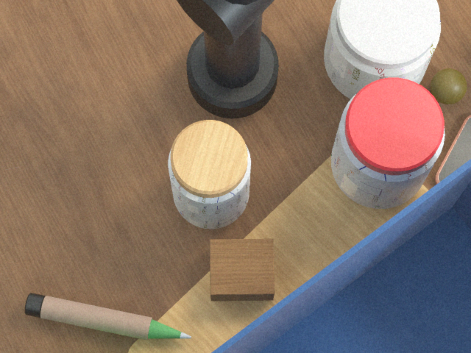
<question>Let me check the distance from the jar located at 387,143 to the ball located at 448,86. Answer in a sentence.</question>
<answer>I get 5.1 in.</answer>
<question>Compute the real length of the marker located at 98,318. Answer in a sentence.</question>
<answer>It's about 5.3 in long.</answer>
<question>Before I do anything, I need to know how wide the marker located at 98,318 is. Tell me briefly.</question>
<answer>Something like 0.7 in.</answer>
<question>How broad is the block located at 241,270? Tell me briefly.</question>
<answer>About 1.9 in across.</answer>
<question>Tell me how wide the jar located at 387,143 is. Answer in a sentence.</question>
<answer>I'd say 3.1 in.</answer>
